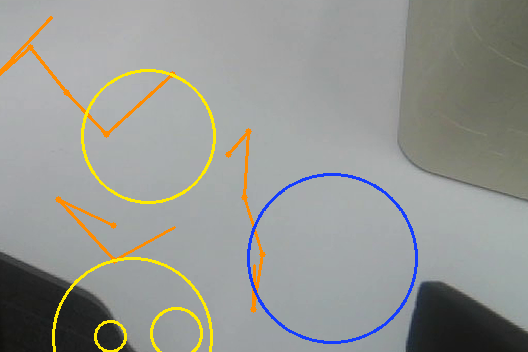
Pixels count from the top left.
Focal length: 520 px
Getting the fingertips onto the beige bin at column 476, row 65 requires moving 0.170 meters to the right, 0.024 meters up and 0.220 meters forward.
